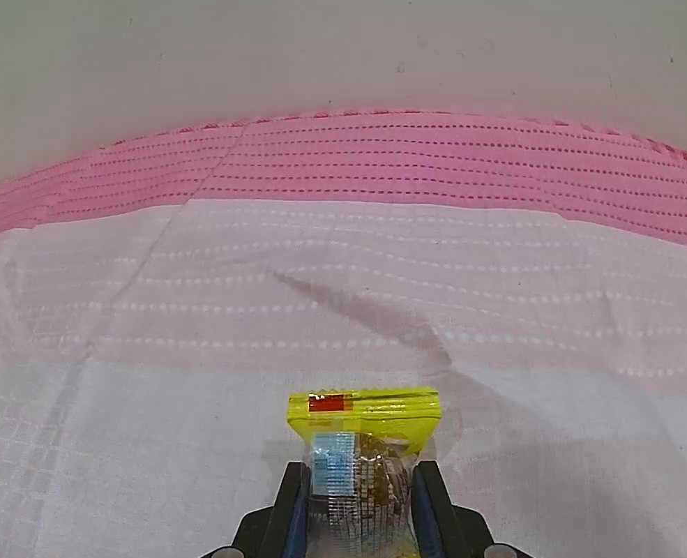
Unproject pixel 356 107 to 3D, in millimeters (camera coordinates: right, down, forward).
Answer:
(10, -152, 359)

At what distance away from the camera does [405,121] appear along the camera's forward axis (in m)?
0.331

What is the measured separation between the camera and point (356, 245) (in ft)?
0.691

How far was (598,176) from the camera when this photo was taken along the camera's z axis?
0.905 feet

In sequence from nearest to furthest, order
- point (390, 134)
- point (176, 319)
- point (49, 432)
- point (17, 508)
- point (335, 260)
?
point (17, 508) < point (49, 432) < point (176, 319) < point (335, 260) < point (390, 134)

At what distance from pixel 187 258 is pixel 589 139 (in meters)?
0.317

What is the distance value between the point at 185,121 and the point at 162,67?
0.202ft

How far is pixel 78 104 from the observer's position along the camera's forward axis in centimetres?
36.0

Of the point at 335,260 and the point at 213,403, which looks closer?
the point at 213,403

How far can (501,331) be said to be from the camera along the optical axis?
161 mm

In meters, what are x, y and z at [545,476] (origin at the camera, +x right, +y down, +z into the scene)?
(0.063, 0.058, 0.112)

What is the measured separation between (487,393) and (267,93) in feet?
1.064

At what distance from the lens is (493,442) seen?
0.404 feet

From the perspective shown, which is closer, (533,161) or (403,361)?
(403,361)

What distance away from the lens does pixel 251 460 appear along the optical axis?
0.124 metres

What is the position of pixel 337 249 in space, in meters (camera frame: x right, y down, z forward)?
(-0.003, -0.014, 0.208)

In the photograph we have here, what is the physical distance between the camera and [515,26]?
0.980 ft

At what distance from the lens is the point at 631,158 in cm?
29.0

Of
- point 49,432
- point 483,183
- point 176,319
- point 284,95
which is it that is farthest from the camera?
point 284,95

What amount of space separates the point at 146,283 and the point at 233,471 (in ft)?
0.387

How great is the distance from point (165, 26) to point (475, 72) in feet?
0.892

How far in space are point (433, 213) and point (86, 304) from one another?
19.1 centimetres

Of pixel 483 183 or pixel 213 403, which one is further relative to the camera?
pixel 483 183
